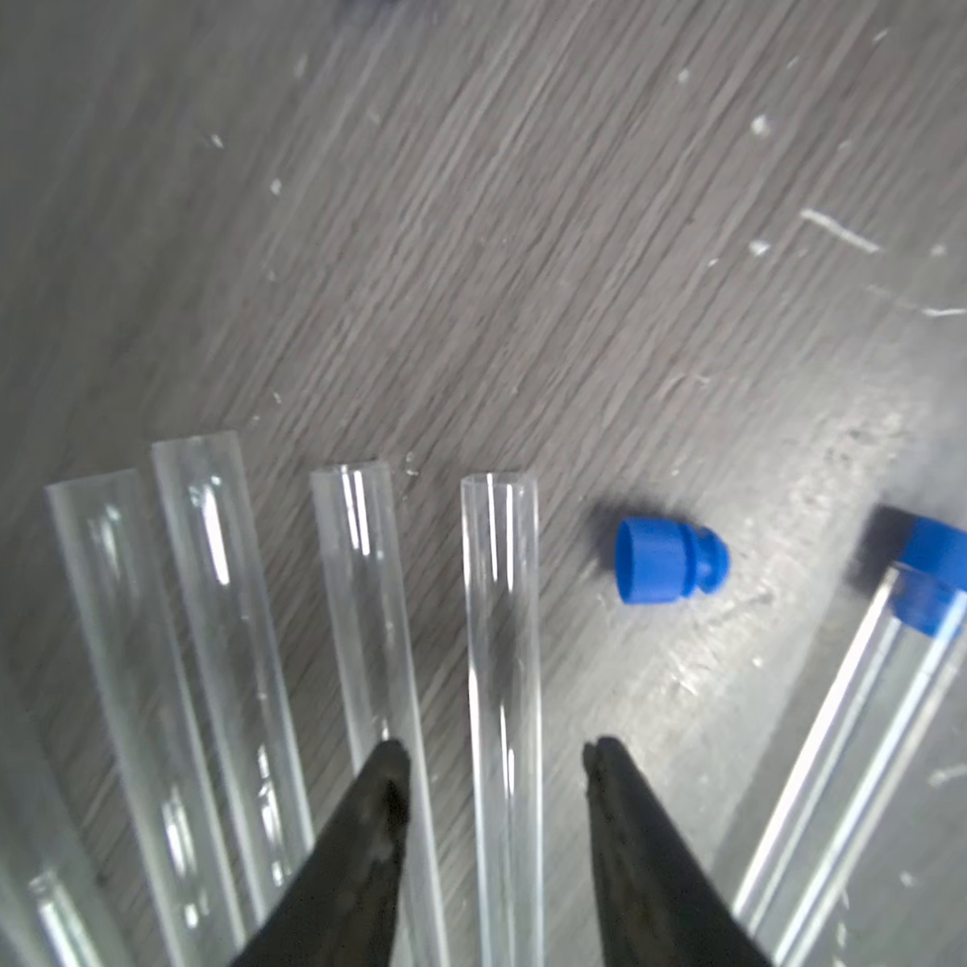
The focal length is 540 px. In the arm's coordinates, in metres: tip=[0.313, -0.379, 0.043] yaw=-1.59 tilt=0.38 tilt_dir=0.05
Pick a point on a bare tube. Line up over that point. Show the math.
Bare tube: at (500, 638)
Spot straight below the gripper: (483, 701)
Error right in the picture ≈ 0.004 m
Error up in the picture ≈ 0.014 m
Picture right, in the arm's axes = (cos(yaw), sin(yaw)) = (cos(-1.59), sin(-1.59)) = (-0.019, -1.000)
Picture up, in the arm's axes = (-sin(yaw), cos(yaw)) = (1.000, -0.019)
Move = error right × picture right + error up × picture up = 0.004 × (-0.019, -1.000) + 0.014 × (1.000, -0.019) = (0.014, -0.004) m
Target = tip + move = (0.313, -0.379) + (0.014, -0.004) = (0.327, -0.383) m
Distance to move = √(0.014² + (-0.004)²) = 0.015 m
Lined up already (within 0.02 m)? 0.015 < 0.02, so yes
